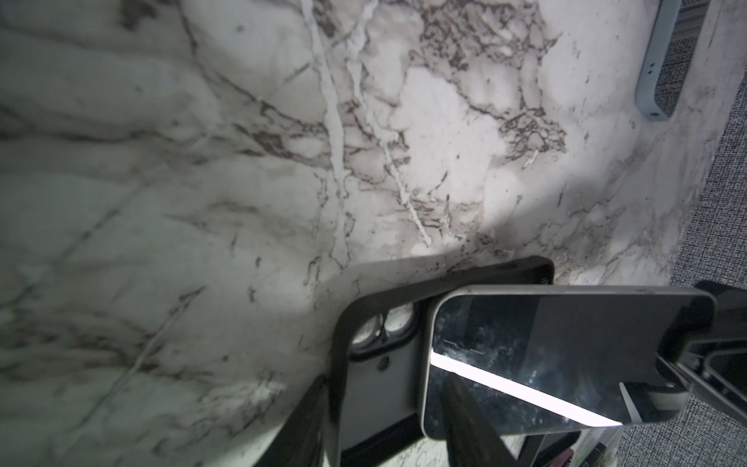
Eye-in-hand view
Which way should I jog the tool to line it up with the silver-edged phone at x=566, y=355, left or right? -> right
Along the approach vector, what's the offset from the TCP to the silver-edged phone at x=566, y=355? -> around 2.6 cm
